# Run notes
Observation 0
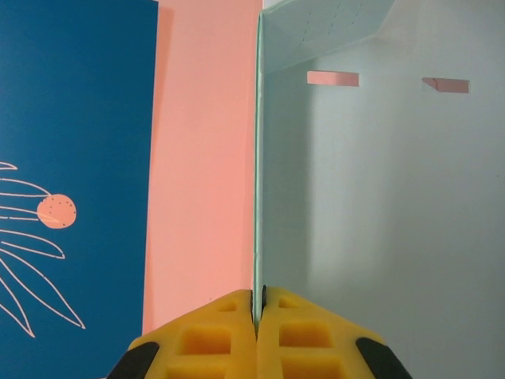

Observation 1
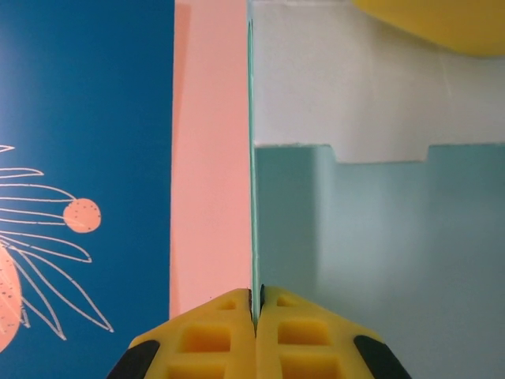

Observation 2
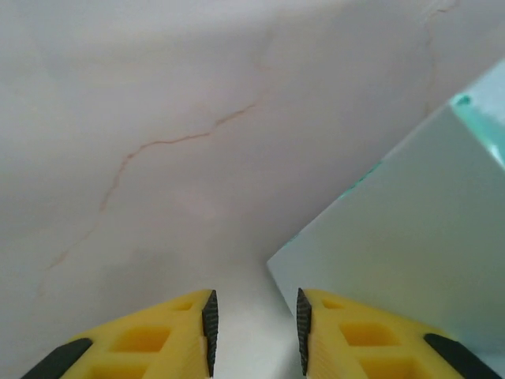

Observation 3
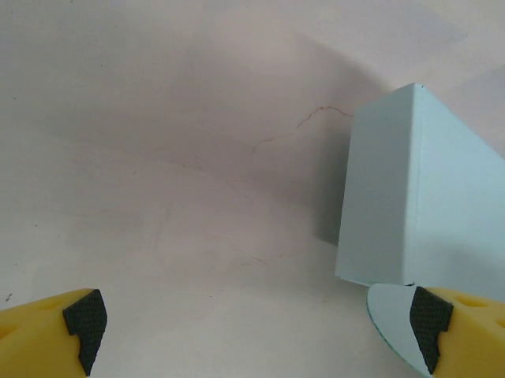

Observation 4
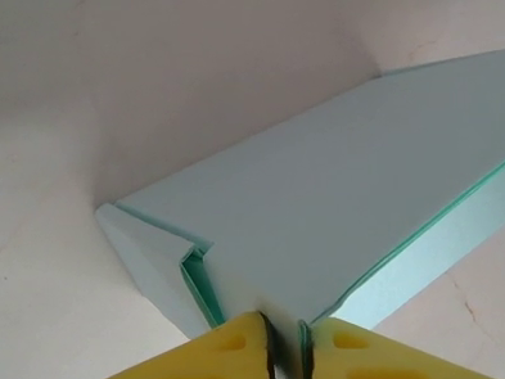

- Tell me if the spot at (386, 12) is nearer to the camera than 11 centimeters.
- no
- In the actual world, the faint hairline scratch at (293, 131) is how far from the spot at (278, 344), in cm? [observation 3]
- approx. 13.1 centimeters
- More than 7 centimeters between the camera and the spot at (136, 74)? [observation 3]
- yes
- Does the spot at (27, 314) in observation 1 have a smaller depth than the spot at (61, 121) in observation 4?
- no
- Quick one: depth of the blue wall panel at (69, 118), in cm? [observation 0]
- approx. 31.7 centimeters
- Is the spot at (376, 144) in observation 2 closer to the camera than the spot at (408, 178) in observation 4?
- no
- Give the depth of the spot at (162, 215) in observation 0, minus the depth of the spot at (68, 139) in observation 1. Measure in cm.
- 4.8 centimeters
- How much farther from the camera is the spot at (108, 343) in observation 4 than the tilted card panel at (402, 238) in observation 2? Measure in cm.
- 12.5 centimeters
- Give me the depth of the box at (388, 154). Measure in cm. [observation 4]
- approx. 13.7 centimeters
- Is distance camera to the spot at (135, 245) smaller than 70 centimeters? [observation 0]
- yes
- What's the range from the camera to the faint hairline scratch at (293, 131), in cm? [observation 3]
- approx. 20.2 centimeters
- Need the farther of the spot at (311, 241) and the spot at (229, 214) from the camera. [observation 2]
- the spot at (229, 214)
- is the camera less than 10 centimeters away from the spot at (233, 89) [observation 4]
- no
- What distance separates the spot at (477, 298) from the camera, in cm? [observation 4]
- approx. 28.5 centimeters
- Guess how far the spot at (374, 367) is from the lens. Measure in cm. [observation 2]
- approx. 5.8 centimeters
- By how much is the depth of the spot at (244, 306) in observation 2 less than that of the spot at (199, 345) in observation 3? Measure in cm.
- 2.6 centimeters
